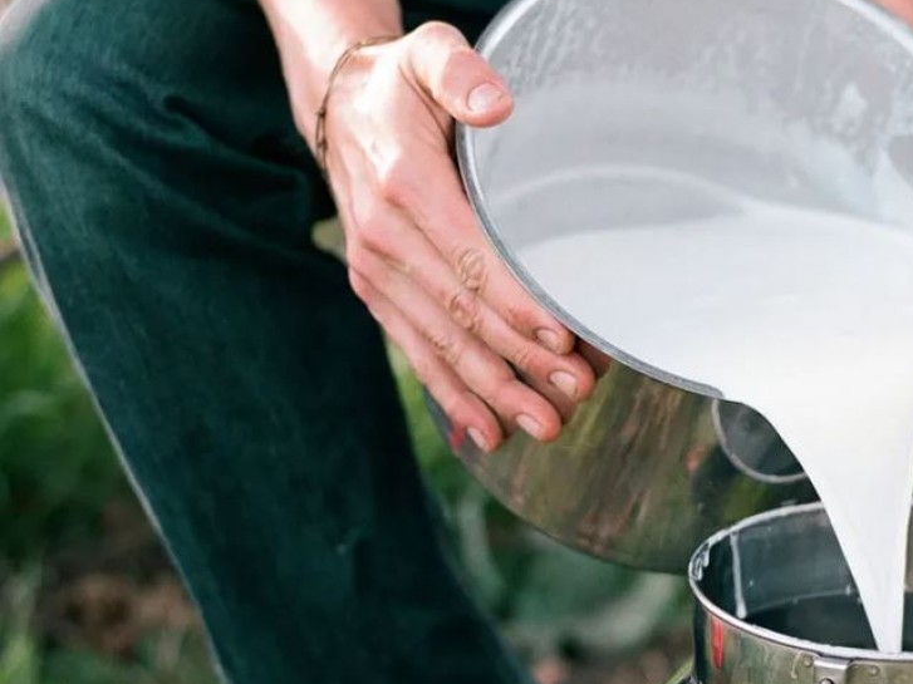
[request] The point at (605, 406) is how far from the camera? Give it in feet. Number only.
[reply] 4.7
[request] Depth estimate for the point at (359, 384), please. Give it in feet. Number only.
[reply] 5.4
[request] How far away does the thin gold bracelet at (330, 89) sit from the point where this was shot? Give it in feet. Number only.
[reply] 4.9
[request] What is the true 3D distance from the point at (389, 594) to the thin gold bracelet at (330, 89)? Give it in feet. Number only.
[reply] 1.0
